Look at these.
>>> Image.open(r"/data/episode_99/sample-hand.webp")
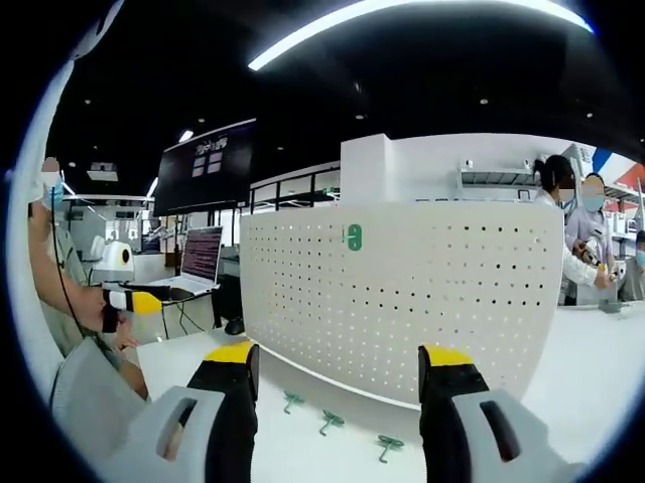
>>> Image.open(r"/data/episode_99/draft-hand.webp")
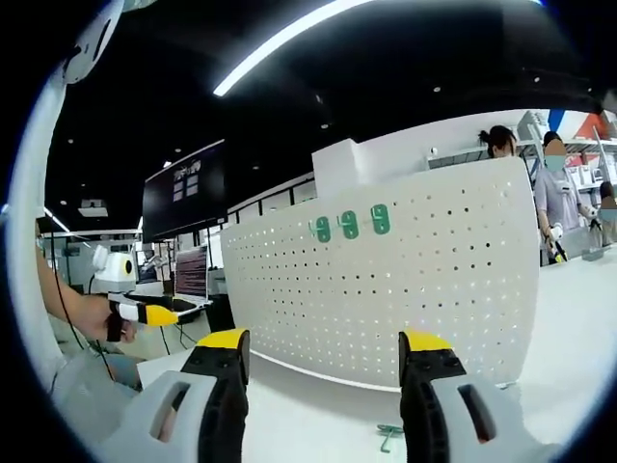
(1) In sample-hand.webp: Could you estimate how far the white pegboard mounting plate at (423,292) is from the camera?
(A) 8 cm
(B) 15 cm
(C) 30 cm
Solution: (C) 30 cm
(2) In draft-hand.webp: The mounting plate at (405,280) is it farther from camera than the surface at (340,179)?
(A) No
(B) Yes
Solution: (A) No
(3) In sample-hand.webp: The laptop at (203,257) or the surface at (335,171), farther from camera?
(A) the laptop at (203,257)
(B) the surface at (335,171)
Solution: (B) the surface at (335,171)
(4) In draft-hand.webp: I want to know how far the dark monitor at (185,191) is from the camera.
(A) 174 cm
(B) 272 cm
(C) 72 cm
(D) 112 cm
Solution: (C) 72 cm
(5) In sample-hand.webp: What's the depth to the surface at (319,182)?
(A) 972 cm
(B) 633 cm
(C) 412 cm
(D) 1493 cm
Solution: (C) 412 cm
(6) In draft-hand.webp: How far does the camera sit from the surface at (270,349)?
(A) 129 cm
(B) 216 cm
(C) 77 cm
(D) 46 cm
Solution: (D) 46 cm
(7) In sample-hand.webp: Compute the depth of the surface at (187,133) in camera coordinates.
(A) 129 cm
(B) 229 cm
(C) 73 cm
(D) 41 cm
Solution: (B) 229 cm
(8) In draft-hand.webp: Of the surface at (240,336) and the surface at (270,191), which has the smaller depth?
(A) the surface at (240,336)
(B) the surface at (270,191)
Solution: (A) the surface at (240,336)
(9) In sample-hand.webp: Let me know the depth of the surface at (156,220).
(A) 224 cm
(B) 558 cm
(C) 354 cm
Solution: (C) 354 cm
